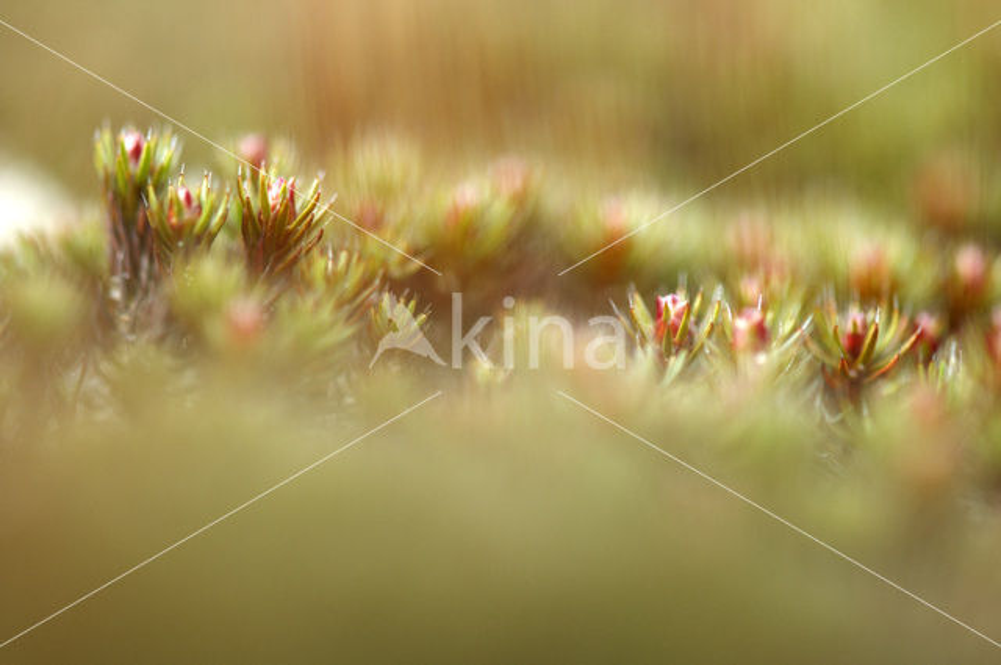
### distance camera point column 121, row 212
Point column 121, row 212 appears at a camera distance of 15.5 centimeters.

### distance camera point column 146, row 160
Point column 146, row 160 appears at a camera distance of 15.3 centimeters.

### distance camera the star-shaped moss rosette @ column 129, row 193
The star-shaped moss rosette @ column 129, row 193 appears at a camera distance of 15.5 centimeters.

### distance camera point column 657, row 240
Point column 657, row 240 appears at a camera distance of 19.0 centimeters.

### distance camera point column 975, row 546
Point column 975, row 546 appears at a camera distance of 13.8 centimeters.

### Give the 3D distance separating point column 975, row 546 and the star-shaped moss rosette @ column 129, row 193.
A straight line from point column 975, row 546 to the star-shaped moss rosette @ column 129, row 193 would be 10.4 centimeters long.

